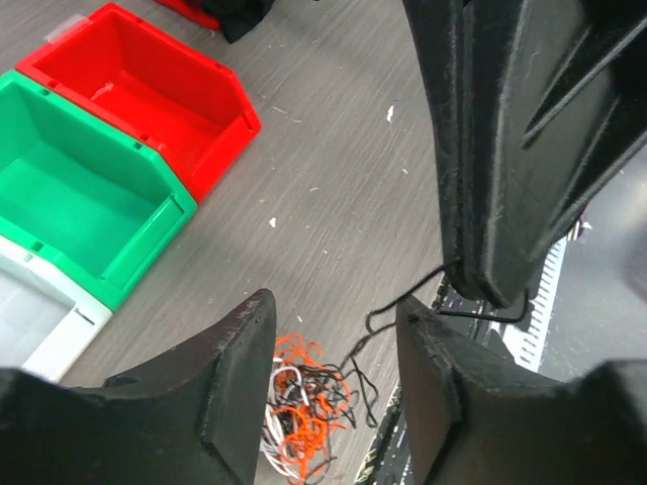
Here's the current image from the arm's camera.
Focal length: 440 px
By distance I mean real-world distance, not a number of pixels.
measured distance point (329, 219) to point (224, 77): 0.18 m
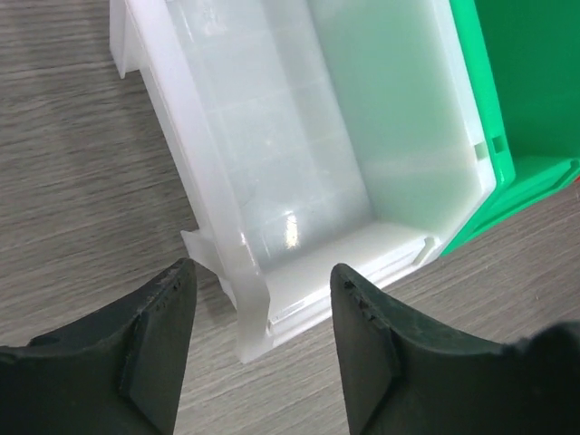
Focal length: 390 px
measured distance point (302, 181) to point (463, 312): 0.15 m
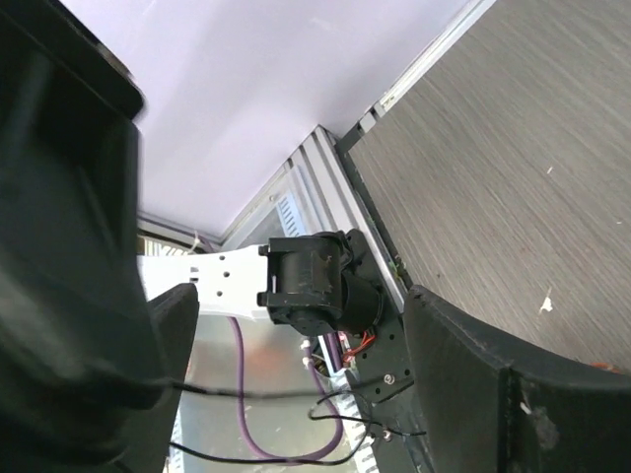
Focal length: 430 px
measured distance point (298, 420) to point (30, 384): 0.50 m
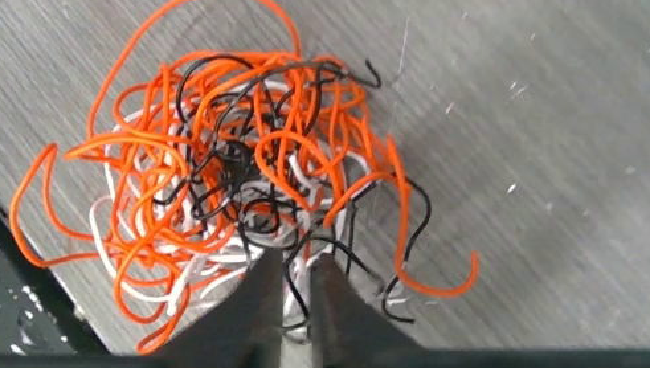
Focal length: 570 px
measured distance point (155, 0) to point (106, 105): 0.05 m
